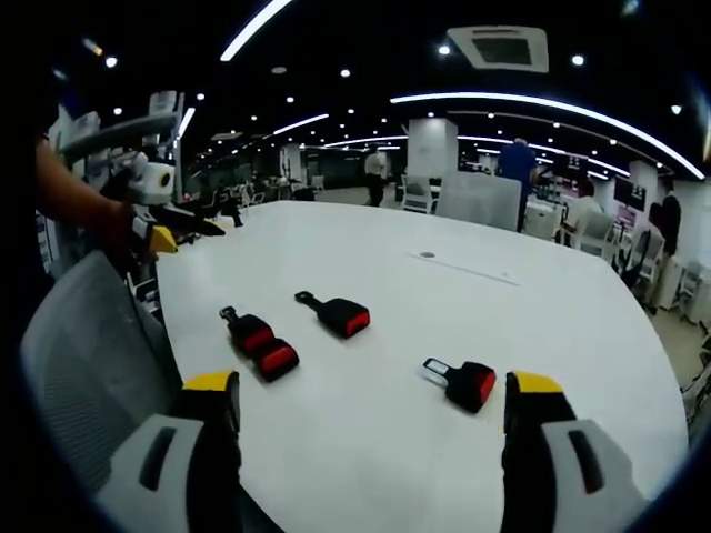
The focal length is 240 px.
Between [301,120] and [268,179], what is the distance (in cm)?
178.3

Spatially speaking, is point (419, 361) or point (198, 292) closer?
point (419, 361)

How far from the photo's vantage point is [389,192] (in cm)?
599.5

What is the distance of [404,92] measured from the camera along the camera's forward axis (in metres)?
3.55

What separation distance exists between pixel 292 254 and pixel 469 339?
1.628 ft

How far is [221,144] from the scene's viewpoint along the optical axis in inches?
197.31

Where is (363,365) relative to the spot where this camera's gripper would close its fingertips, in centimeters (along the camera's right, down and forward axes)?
(-0.3, 5.0, 14.5)

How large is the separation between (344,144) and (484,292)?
6.79m

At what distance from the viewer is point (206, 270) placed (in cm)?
53.8

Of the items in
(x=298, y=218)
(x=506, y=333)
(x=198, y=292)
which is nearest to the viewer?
(x=506, y=333)

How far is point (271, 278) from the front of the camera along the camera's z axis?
494mm

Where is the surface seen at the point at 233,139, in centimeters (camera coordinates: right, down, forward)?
(-368.0, -384.0, 516.0)

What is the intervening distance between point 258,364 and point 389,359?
15.9 cm

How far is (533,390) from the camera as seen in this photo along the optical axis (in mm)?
71

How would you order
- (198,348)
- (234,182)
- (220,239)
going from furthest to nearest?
(234,182)
(220,239)
(198,348)

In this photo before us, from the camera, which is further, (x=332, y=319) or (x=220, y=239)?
(x=220, y=239)

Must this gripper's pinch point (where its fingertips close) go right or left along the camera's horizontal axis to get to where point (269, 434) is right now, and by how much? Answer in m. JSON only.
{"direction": "left", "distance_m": 0.094}

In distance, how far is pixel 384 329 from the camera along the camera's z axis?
0.34 meters

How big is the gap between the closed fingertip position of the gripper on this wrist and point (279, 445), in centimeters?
13.3

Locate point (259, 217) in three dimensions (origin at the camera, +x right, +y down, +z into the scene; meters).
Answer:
(-0.592, -0.326, 1.226)

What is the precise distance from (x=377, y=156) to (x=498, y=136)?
335.7cm

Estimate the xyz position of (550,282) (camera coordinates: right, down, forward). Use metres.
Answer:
(0.480, 0.022, 0.464)

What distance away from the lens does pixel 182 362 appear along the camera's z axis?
243 mm

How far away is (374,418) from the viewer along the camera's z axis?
0.20 m

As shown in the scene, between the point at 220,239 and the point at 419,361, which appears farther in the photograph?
the point at 220,239

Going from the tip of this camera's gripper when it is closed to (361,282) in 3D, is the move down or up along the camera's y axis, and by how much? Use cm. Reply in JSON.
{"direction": "up", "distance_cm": 4.5}

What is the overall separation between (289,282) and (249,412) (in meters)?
0.31
